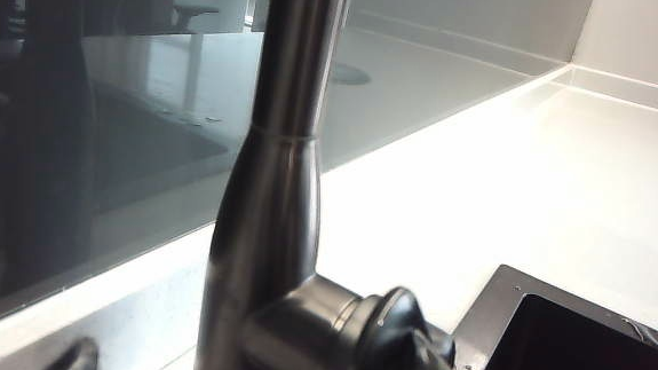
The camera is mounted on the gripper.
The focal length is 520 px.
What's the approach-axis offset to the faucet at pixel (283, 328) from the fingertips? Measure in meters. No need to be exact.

0.06 m more.

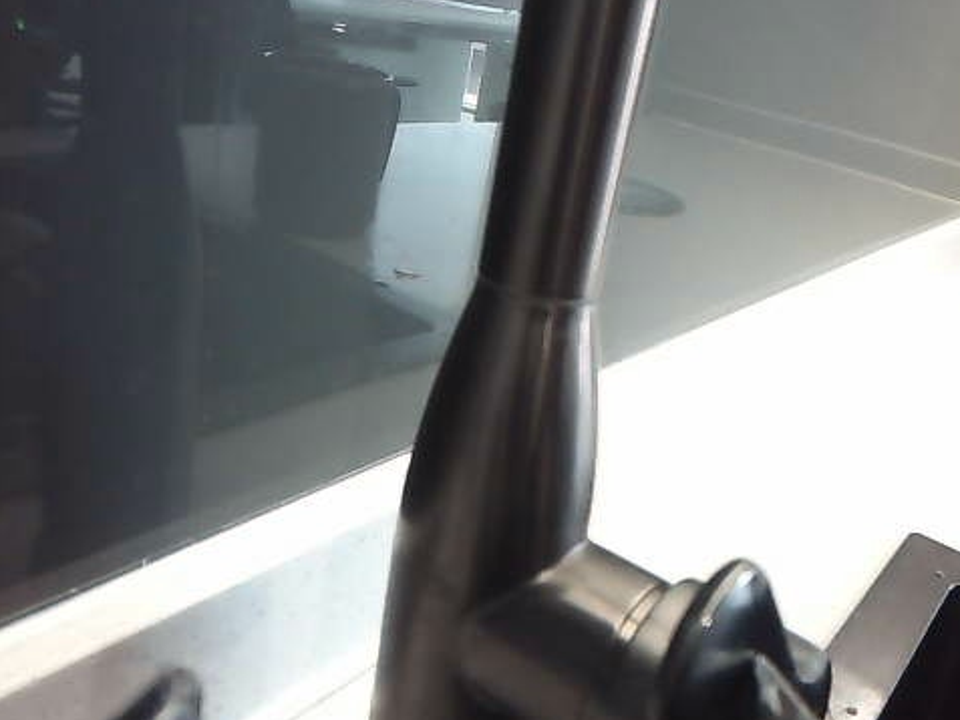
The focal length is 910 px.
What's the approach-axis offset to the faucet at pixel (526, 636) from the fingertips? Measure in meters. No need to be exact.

0.06 m more.

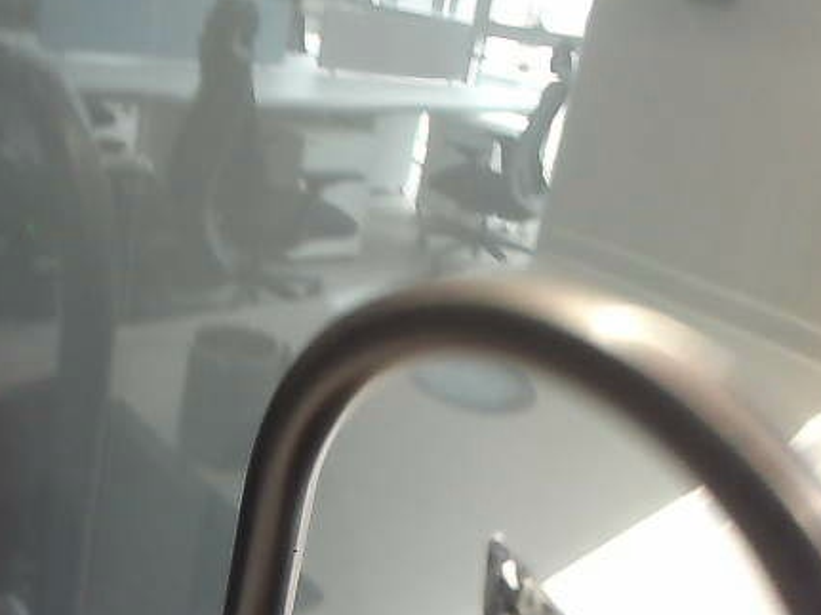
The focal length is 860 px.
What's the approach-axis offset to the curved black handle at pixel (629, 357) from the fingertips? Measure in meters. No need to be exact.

0.09 m more.

